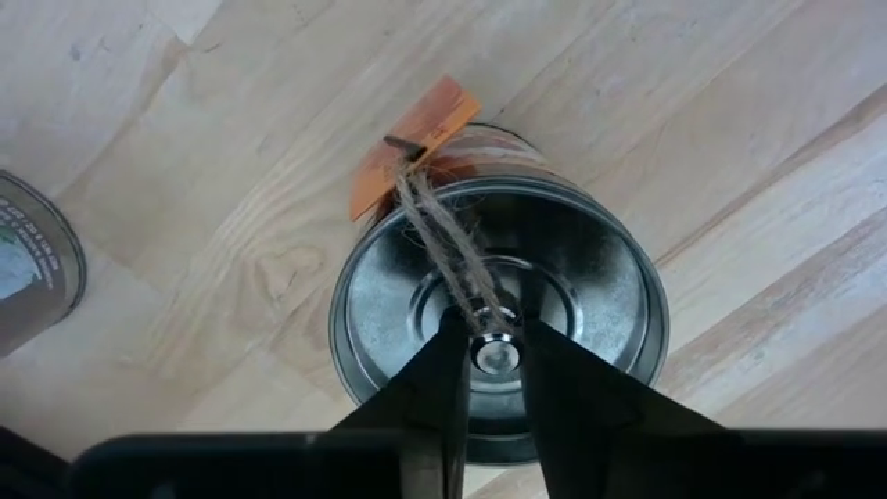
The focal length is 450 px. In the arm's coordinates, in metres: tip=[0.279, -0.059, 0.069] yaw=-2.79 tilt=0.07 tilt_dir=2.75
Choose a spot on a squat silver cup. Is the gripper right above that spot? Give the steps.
Squat silver cup: at (499, 297)
Going straight down, the gripper lands at: (488, 332)
Error right in the image ≈ 0.001 m
Error up in the image ≈ 0.015 m
Image right, in the arm's axes = (cos(yaw), sin(yaw)) = (cos(-2.79), sin(-2.79)) = (-0.939, -0.344)
Image up, in the arm's axes = (-sin(yaw), cos(yaw)) = (0.344, -0.939)
Move = error right × image right + error up × image up = 0.001 × (-0.939, -0.344) + 0.015 × (0.344, -0.939) = (0.004, -0.014) m
Target = tip + move = (0.279, -0.059) + (0.004, -0.014) = (0.283, -0.073) m
Length of the move = √(0.004² + (-0.014)²) = 0.015 m
Lined up (within 0.02 m)? 0.015 < 0.02, so yes
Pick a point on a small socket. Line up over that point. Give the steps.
Small socket: at (492, 352)
Going straight down, the gripper lands at: (488, 332)
Error right in the image ≈ -0.001 m
Error up in the image ≈ 0.005 m, after correcting for the viewing angle (in raw pixels, the point is below the landing spot)
Image right, in the arm's axes = (cos(yaw), sin(yaw)) = (cos(-2.79), sin(-2.79)) = (-0.939, -0.344)
Image up, in the arm's axes = (-sin(yaw), cos(yaw)) = (0.344, -0.939)
Move = error right × image right + error up × image up = -0.001 × (-0.939, -0.344) + 0.005 × (0.344, -0.939) = (0.003, -0.004) m
Target = tip + move = (0.279, -0.059) + (0.003, -0.004) = (0.282, -0.063) m
Length of the move = √(0.003² + (-0.004)²) = 0.005 m
Already lined up (within 0.02 m)? 0.005 < 0.02, so yes
